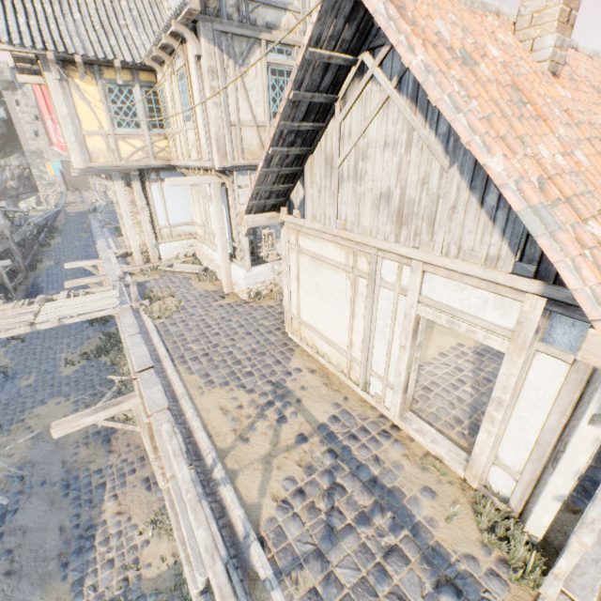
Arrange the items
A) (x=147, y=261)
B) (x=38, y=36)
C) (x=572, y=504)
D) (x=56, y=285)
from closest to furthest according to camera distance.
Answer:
(x=572, y=504) → (x=38, y=36) → (x=147, y=261) → (x=56, y=285)

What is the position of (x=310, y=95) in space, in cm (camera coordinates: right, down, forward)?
(13, -276, 404)

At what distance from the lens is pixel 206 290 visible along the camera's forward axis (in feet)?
34.9

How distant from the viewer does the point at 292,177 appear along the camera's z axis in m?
5.62

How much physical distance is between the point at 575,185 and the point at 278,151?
3739 mm

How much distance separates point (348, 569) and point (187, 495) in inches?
81.0

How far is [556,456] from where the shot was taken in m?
3.17

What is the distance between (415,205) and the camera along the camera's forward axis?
376cm

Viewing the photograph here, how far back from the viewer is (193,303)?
970cm

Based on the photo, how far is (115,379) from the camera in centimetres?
1124

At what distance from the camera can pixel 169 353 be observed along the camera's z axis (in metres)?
7.27

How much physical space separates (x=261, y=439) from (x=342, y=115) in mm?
5193

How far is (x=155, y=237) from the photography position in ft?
42.6

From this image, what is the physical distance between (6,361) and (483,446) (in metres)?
17.1

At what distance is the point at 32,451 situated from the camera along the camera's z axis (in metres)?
8.68

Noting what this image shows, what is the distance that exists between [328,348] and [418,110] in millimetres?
4544

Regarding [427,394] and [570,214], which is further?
[427,394]

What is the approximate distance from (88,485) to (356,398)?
7381 mm

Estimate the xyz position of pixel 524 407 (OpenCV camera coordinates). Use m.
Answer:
(2.55, 1.21, 3.42)

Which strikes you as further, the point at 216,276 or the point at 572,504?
the point at 216,276

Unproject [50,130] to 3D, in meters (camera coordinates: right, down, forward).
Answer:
(-33.13, -22.56, 39.78)

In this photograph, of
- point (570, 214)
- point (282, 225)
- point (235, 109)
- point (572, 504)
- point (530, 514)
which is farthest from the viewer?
point (235, 109)

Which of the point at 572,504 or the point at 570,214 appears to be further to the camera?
the point at 572,504
